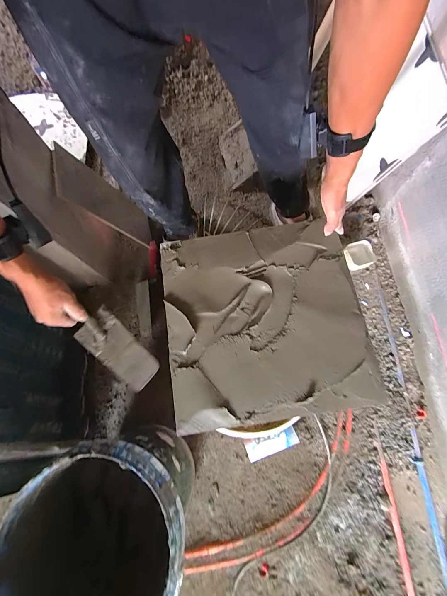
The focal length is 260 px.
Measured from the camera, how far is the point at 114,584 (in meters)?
0.578

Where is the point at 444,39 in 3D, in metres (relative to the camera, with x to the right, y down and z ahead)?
(0.529, -0.618, 0.625)

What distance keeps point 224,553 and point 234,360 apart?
1.924ft

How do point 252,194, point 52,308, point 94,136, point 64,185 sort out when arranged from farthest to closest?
point 252,194
point 64,185
point 52,308
point 94,136

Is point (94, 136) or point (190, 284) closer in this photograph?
point (94, 136)

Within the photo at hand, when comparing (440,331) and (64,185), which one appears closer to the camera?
(64,185)

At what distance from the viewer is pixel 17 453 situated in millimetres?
527

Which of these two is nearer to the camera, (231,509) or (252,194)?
(231,509)

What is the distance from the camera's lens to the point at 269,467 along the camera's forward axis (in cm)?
77.2

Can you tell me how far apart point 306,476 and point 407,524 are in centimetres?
29.1

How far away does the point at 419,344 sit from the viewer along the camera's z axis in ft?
2.714

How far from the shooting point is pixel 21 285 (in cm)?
43.9

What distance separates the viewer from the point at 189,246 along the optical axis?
0.587 meters

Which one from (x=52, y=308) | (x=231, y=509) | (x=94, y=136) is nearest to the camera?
(x=94, y=136)

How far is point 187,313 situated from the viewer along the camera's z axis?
532 mm

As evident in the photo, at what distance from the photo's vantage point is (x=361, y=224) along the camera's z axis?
0.990 metres

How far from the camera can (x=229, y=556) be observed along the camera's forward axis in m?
0.691

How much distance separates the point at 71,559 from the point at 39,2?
95.2 centimetres

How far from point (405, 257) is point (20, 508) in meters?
1.157

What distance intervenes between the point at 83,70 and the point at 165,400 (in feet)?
2.673

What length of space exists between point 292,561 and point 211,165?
1.323m

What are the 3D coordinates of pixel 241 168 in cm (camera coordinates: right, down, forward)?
(6.9, -51.2, 102.8)

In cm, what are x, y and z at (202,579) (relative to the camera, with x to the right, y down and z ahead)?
(-5.6, 74.2, 68.7)
